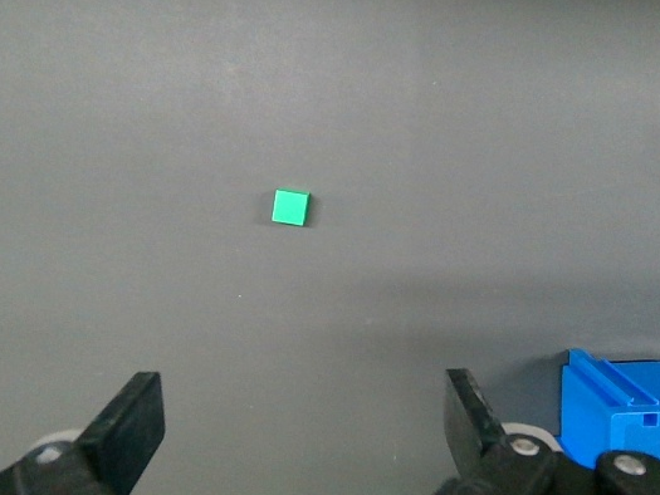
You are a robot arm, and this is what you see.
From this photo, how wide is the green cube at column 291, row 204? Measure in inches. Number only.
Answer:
1.4
